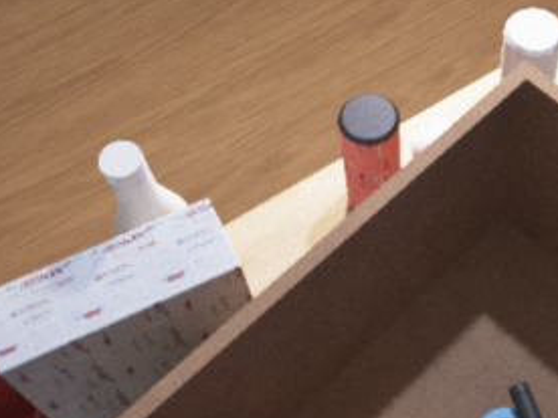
Need the closer of pixel (556,213) and pixel (189,291) to the camera.
pixel (189,291)
the depth at pixel (542,275) (cm)?
88.0 cm
What's the as-the-crow-flies distance from pixel (189,291) to pixel (542,275) (cm)?
36.2 cm
depth of pixel (476,412)
Report lengths in cm.
82.5 cm
